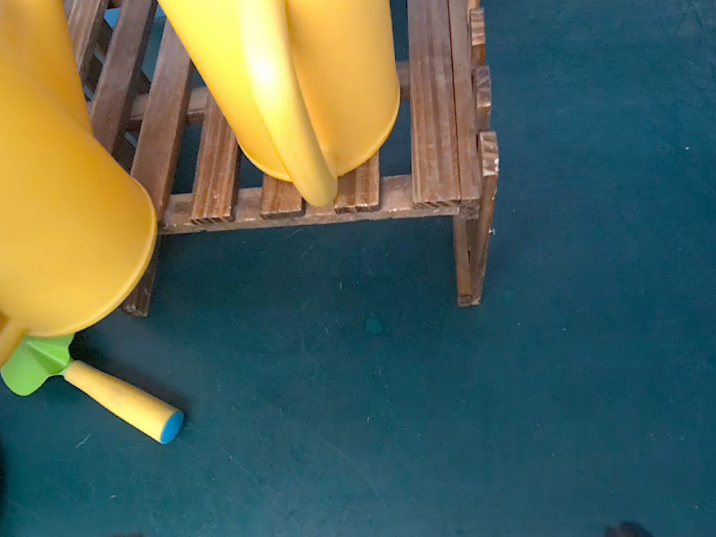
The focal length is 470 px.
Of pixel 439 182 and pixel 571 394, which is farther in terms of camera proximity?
pixel 571 394

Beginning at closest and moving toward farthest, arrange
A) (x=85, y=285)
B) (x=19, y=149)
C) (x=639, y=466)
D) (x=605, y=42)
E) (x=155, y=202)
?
(x=19, y=149)
(x=85, y=285)
(x=155, y=202)
(x=639, y=466)
(x=605, y=42)

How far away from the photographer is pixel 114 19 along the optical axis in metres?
0.378

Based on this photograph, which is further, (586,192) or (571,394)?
(586,192)

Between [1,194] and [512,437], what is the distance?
1.038 feet

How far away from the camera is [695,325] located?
337 mm

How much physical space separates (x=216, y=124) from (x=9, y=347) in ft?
0.513

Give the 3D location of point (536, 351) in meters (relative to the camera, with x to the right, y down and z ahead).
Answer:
(0.133, 0.058, 0.348)

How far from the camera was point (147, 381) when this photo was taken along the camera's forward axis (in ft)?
1.265

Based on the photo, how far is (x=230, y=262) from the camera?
42.2cm

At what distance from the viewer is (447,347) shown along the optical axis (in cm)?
35.9

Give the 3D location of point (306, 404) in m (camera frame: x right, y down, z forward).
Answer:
(-0.040, 0.099, 0.357)

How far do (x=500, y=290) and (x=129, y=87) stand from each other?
0.298m

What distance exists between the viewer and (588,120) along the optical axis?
422 millimetres

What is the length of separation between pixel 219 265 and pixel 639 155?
369 mm

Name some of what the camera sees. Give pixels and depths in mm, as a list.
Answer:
- desk (405, 414): 343 mm
- shelf rack (433, 126): 248 mm

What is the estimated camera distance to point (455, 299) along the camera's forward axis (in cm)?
37.4

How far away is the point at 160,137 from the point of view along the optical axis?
29.0cm
